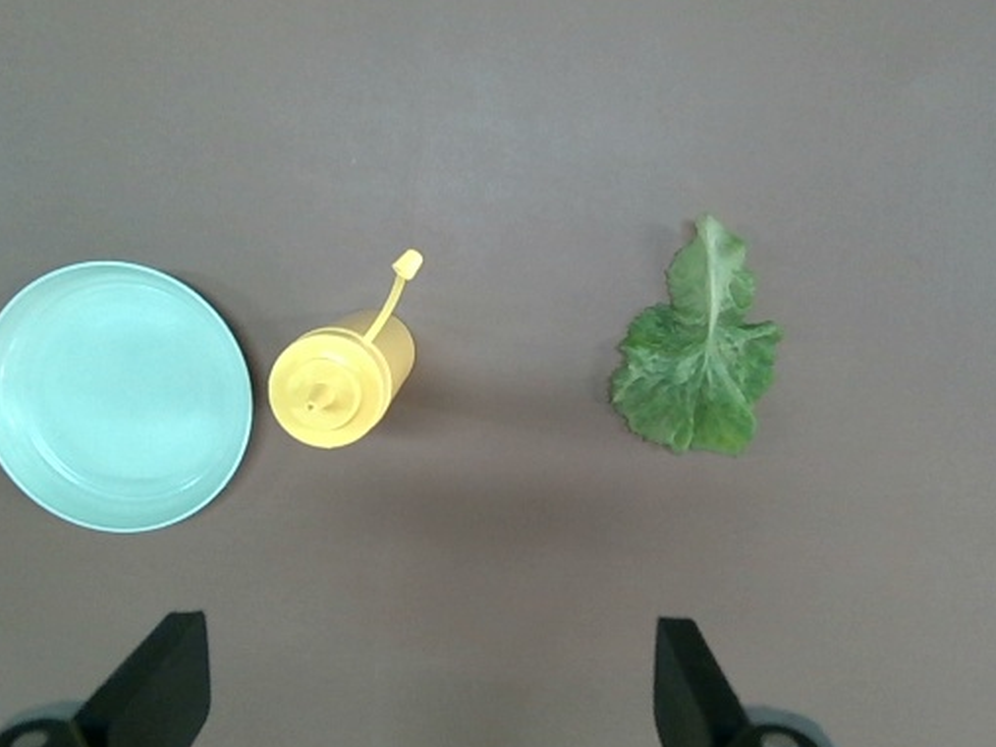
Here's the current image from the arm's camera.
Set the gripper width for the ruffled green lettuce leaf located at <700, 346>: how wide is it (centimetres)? 10.8 centimetres
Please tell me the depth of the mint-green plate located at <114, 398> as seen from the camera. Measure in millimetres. 562 millimetres
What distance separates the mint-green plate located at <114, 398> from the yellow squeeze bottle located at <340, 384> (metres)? 0.262 metres
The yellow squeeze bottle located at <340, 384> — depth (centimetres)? 39.5 centimetres
